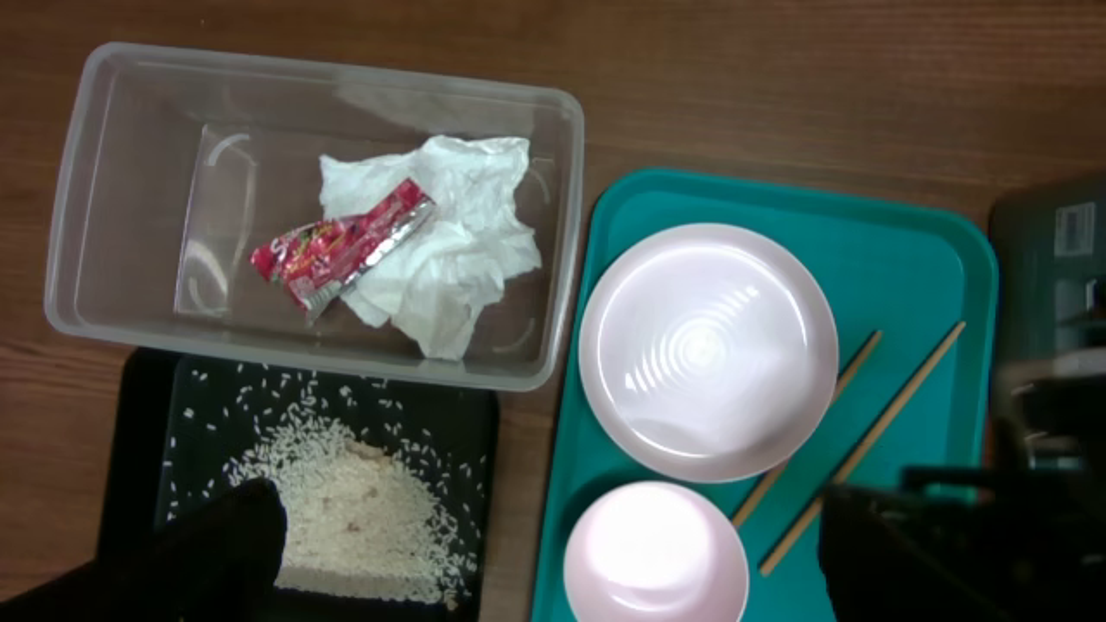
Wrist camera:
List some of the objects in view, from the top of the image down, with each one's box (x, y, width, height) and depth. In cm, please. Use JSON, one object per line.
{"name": "clear plastic container", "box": [45, 43, 539, 347], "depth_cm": 42.5}
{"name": "crumpled white tissue", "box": [320, 136, 221, 223], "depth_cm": 41.2}
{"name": "teal tray", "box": [532, 171, 465, 451], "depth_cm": 42.6}
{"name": "red snack wrapper", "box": [251, 180, 184, 143], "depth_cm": 40.5}
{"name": "white plate", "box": [579, 225, 259, 257], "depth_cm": 42.2}
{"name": "wooden chopstick", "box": [760, 321, 204, 256], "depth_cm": 41.2}
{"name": "black tray", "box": [99, 349, 399, 273], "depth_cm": 43.0}
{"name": "white rice pile", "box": [226, 415, 248, 193], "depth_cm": 42.0}
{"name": "pink bowl", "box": [563, 482, 187, 140], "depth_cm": 40.4}

